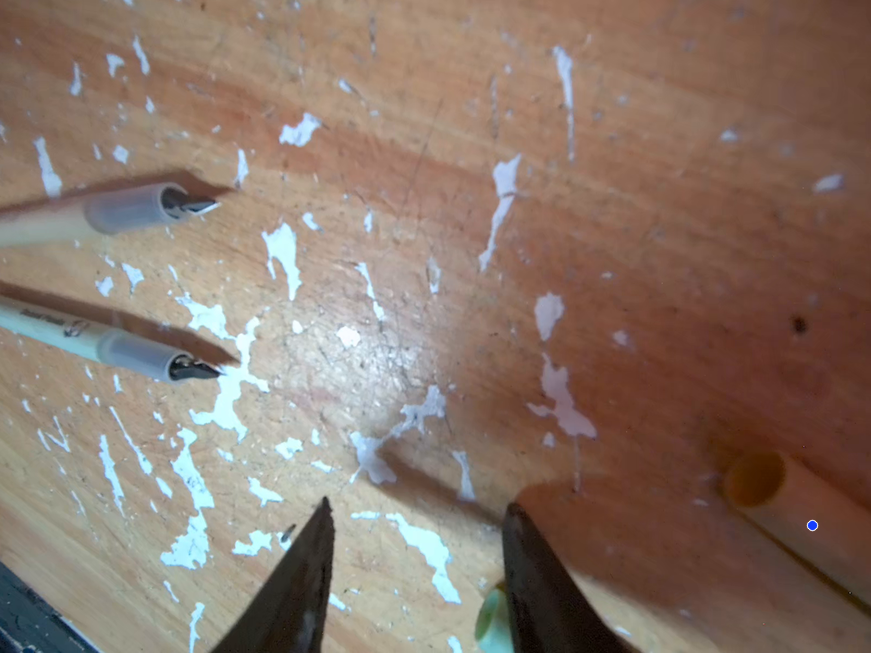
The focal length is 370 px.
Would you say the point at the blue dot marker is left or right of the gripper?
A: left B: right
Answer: B
